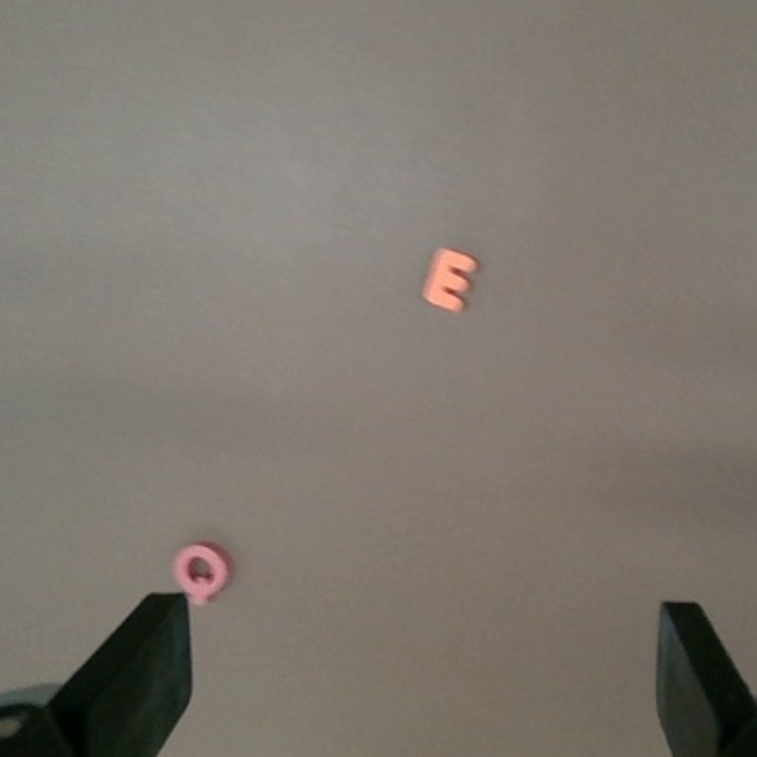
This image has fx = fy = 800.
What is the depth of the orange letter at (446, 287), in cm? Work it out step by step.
Actual size ~ 3.2 cm
Opposite edges: (440, 307), (458, 252)
Size in pixels = sqrt((458 - 440)**2 + (307 - 252)**2) = 58 px
Depth = focal length * actual size / size in pixels = 800 * 3.2 / 58 = 44.1 cm
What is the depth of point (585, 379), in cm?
44.9
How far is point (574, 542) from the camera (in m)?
0.461
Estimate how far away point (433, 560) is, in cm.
47.4
